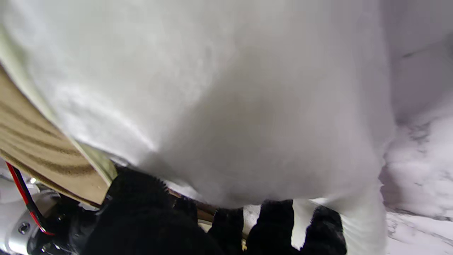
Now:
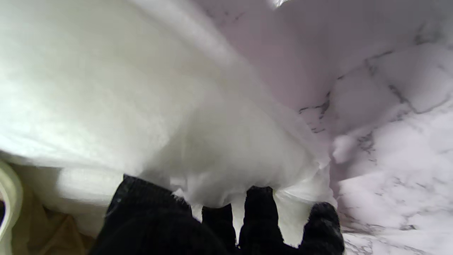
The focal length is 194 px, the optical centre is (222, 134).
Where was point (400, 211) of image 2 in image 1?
[439, 203]
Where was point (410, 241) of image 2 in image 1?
[441, 229]
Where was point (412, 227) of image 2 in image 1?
[448, 219]
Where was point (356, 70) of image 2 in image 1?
[430, 47]
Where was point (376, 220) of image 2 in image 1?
[408, 206]
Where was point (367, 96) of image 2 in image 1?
[437, 81]
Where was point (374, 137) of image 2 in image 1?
[430, 128]
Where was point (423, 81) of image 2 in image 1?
out of view
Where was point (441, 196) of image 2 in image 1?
out of view
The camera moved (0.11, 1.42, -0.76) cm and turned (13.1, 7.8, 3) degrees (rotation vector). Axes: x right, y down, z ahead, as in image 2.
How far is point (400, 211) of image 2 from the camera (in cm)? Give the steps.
Same point in image 1: (439, 203)
Lens distortion: too large to triangulate
Depth by eye: about 16.0 cm
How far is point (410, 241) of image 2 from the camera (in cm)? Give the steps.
Same point in image 1: (441, 229)
Lens distortion: too large to triangulate
Depth by eye: about 18.0 cm
